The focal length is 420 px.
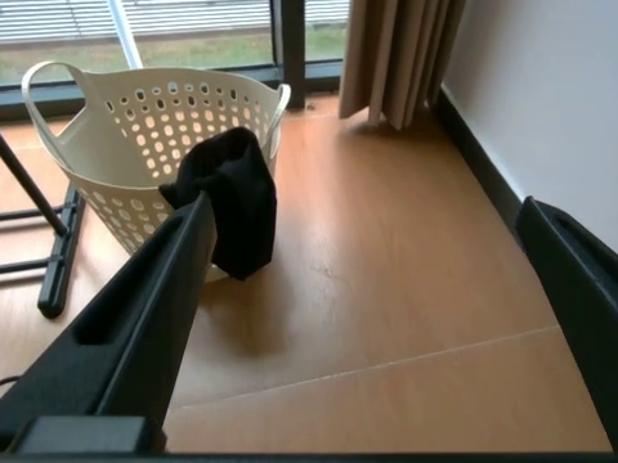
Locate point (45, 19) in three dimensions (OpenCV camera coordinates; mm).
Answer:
(-670, -541, 1096)

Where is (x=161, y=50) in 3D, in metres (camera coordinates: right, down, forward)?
(-0.418, -0.517, 1.210)

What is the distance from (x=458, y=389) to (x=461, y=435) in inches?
2.97

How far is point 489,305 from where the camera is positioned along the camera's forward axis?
79.7cm

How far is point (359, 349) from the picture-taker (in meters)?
0.748

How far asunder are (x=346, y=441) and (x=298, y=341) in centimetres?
18.8

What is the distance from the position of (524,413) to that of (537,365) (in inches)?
3.73

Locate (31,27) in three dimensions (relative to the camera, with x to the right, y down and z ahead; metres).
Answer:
(-0.707, -0.522, 1.100)

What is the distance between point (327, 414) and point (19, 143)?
3.210 feet

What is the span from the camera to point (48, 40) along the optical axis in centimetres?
112.9

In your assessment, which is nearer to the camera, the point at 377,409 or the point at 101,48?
the point at 377,409

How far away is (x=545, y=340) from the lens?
0.750 m

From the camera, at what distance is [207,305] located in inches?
31.72

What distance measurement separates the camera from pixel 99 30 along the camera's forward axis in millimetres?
1142

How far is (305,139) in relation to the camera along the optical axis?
1.120 meters

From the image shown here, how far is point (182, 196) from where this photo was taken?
621 mm

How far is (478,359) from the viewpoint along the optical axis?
0.732 metres

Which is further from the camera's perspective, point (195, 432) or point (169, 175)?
point (169, 175)

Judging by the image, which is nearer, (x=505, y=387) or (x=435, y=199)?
(x=505, y=387)

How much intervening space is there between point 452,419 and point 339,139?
0.728m

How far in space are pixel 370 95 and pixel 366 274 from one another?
56.4 centimetres
